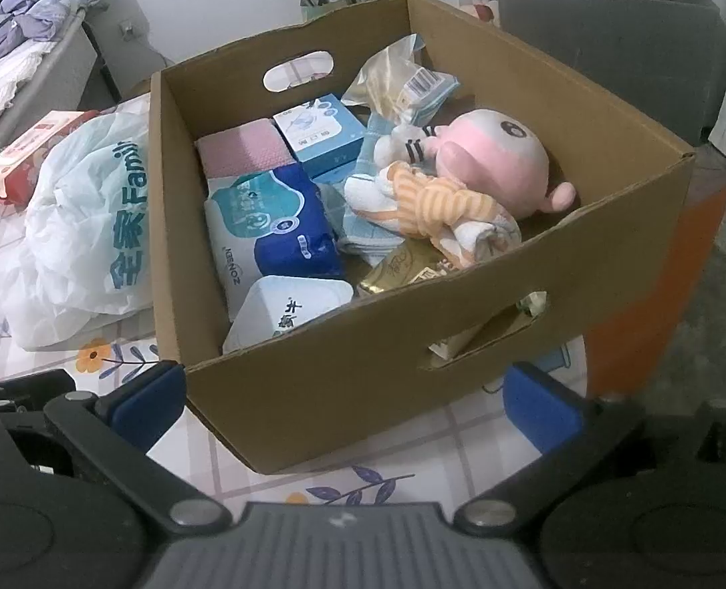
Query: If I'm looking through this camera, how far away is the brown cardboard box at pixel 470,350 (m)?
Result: 0.253 metres.
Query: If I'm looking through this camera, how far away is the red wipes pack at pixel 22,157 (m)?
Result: 0.524 metres.
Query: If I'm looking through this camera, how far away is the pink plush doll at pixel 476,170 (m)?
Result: 0.309 metres.
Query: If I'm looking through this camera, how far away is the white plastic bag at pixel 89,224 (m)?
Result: 0.310 metres.
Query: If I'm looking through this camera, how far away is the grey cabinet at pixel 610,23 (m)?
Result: 0.870 metres.
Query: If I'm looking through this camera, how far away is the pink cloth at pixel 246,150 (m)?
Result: 0.454 metres.
